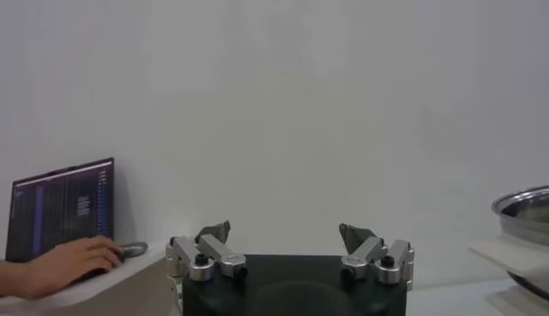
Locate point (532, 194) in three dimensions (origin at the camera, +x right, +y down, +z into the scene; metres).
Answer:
(0.342, 0.047, 0.373)

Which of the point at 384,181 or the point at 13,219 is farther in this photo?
the point at 13,219

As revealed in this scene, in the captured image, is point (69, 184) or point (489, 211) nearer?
point (489, 211)

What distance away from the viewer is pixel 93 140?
2.593ft

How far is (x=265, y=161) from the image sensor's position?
699mm

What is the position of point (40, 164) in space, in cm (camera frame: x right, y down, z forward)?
(-69.8, 1.6, 82.9)

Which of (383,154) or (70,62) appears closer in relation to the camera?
(383,154)

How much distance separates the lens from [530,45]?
1.907 ft

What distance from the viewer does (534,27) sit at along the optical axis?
58.0cm

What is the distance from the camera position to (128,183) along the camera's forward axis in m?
0.771

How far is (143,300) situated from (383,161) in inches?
28.75

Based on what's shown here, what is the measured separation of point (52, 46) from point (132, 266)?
2.352 ft

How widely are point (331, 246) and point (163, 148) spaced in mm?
498

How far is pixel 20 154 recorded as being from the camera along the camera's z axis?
33.22 inches

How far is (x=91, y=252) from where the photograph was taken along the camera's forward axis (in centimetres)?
48.4

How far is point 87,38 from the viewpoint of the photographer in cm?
79.5

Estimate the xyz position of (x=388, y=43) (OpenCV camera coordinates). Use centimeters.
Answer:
(25.7, -26.4, 64.2)

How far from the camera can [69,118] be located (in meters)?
0.806

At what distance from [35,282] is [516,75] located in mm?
952

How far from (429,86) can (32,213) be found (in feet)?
3.589

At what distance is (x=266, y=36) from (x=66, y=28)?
59.9cm
